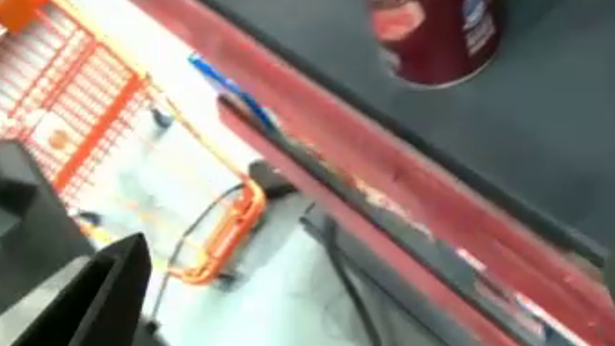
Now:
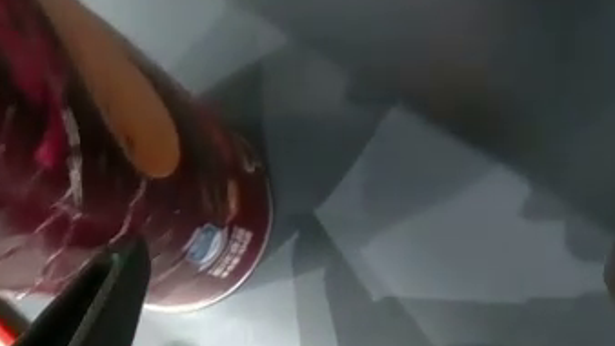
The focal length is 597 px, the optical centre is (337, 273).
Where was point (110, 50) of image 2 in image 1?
out of view
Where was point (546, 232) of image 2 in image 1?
out of view
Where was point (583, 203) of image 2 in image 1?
out of view
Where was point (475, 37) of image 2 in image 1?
out of view
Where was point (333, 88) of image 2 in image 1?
out of view
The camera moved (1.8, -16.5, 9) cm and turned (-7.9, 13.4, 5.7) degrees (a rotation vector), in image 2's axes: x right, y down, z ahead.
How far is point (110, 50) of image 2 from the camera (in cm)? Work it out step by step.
Same point in image 1: out of view, so can't triangulate
Depth: about 12.3 cm
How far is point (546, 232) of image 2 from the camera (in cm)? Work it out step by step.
Same point in image 1: out of view, so can't triangulate
Depth: about 19.9 cm
